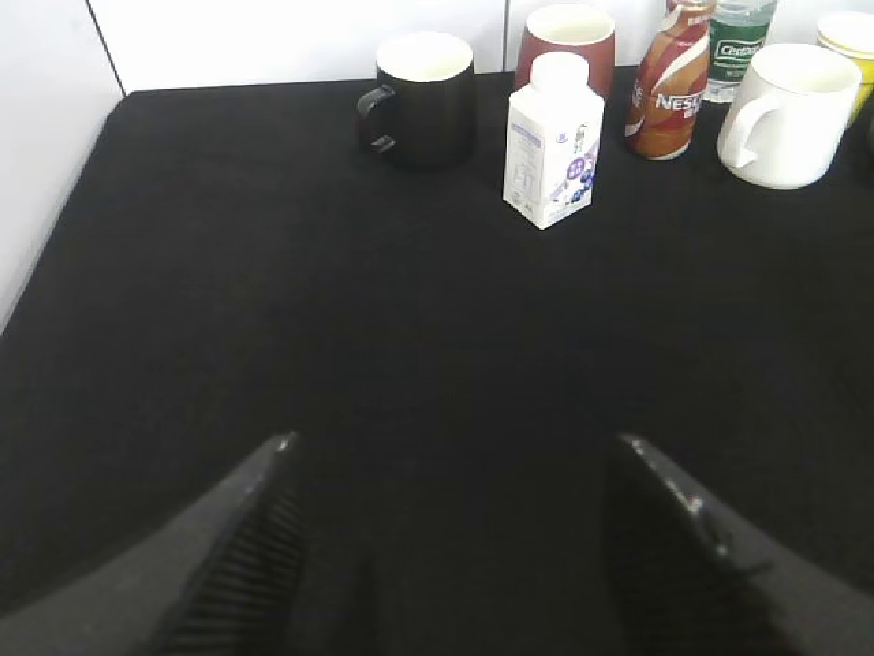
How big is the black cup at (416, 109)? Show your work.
Real size ≈ 11.3 cm
Edges: (416, 33), (416, 167)
Size in pixels = 167 − 33 = 134 px
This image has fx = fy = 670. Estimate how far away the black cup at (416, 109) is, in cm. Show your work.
Distance = focal length × real size / size in pixels = 670 × 11.3 / 134 = 56.5 cm
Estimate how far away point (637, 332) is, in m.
0.444
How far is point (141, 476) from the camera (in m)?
0.376
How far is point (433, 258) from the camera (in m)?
0.494
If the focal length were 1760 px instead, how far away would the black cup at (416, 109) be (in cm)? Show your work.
Distance = focal length × real size / size in pixels = 1760 × 11.3 / 134 = 148.4 cm
